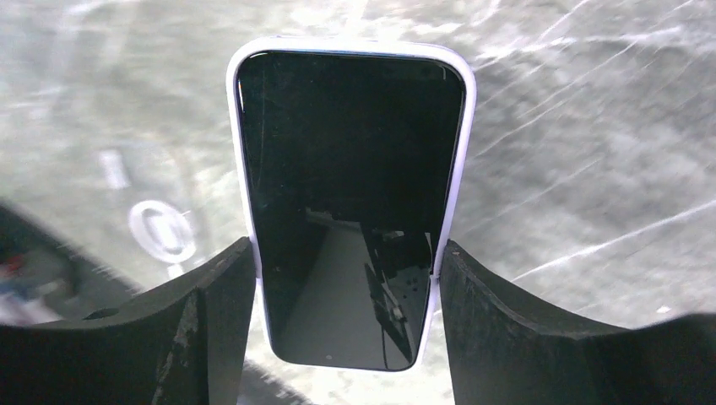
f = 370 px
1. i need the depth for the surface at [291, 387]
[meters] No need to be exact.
0.33 m
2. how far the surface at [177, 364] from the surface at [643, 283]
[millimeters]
213 mm
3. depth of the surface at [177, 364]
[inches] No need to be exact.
3 in
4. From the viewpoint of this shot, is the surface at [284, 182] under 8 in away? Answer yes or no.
yes
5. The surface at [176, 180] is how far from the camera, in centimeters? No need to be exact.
26 cm
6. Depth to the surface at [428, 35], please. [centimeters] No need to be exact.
17 cm
